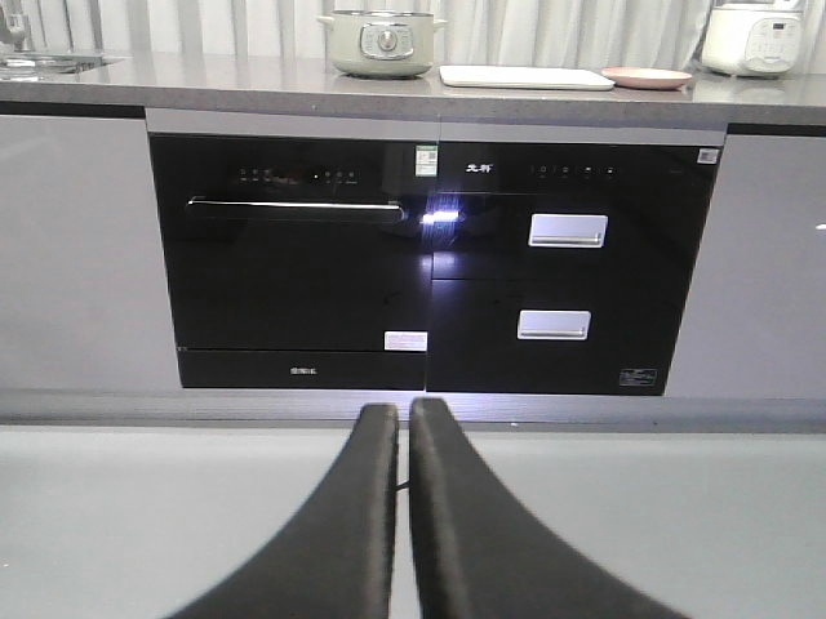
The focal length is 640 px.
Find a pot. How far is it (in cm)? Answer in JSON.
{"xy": [374, 44], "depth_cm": 139.4}
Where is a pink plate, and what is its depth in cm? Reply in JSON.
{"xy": [626, 76], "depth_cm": 141.5}
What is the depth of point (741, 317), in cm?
150.2
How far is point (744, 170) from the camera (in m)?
1.347
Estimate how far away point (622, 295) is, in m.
1.474
